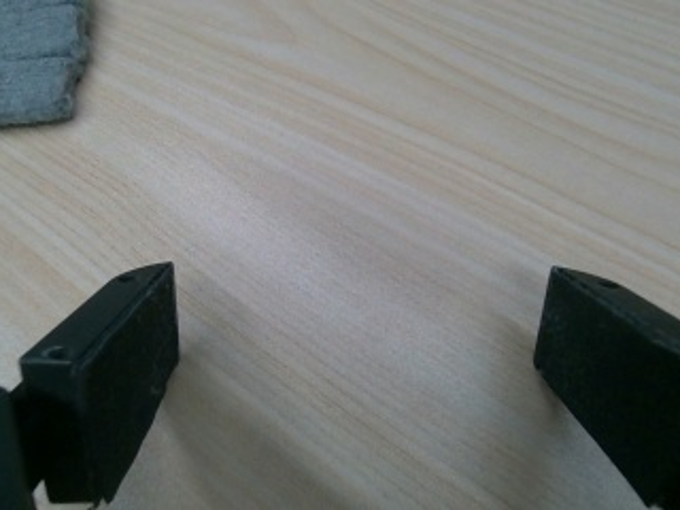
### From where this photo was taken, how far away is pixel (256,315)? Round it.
approx. 11 centimeters

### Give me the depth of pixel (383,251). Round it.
approx. 12 centimeters

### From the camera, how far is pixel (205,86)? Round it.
approx. 14 centimeters

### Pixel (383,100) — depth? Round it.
approx. 14 centimeters

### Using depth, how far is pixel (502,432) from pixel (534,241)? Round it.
approx. 5 centimeters

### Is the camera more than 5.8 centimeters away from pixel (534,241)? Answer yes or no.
yes

